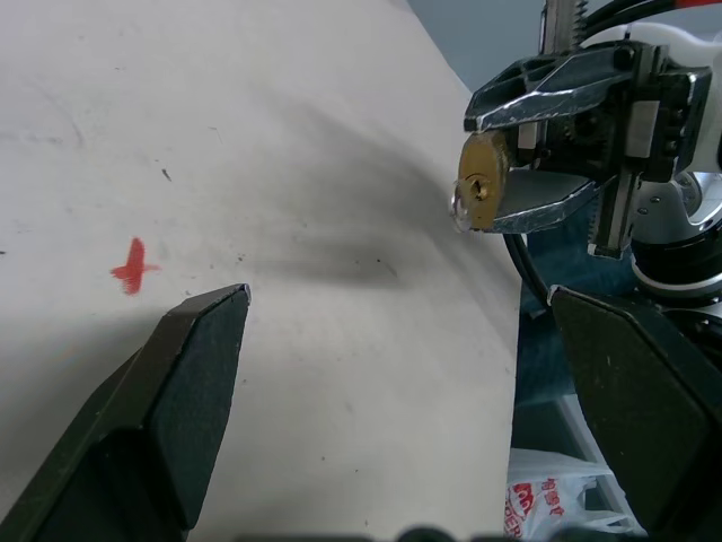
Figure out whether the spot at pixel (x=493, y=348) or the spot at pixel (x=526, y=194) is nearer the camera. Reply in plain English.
The spot at pixel (x=526, y=194) is nearer the lens.
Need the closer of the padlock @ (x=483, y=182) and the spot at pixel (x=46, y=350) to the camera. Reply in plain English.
The spot at pixel (x=46, y=350) is in front.
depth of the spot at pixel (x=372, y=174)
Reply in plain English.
Its depth is about 0.244 m.
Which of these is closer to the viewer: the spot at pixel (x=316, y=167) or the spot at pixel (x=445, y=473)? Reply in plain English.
The spot at pixel (x=445, y=473) is closer.
